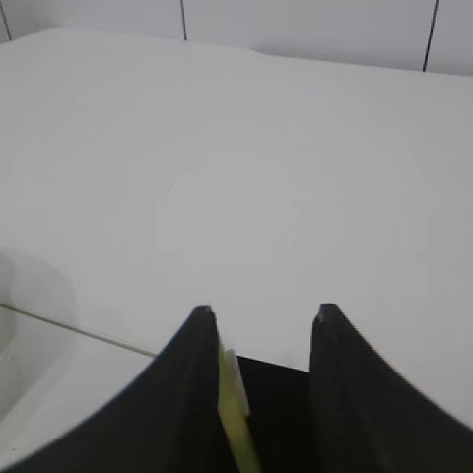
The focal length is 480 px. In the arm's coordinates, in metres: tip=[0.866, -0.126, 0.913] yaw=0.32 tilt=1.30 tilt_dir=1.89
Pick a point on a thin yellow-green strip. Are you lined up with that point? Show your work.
Thin yellow-green strip: at (236, 404)
Where the gripper would land, going straight down: (261, 461)
Error right in the picture ~ -0.009 m
Error up in the picture ~ 0.010 m
Picture right, in the arm's axes = (cos(yaw), sin(yaw)) = (cos(0.32), sin(0.32)) = (0.949, 0.315)
Picture up, in the arm's axes = (-sin(yaw), cos(yaw)) = (-0.315, 0.949)
Move = error right * picture right + error up * picture up = -0.009 * (0.949, 0.315) + 0.010 * (-0.315, 0.949) = (-0.012, 0.007) m
Goal = tip + move = (0.866, -0.126) + (-0.012, 0.007) = (0.854, -0.119) m
Distance to move = sqrt((-0.012)**2 + 0.007**2) = 0.014 m
Lined up (within 0.02 m)? 0.014 < 0.02, so yes
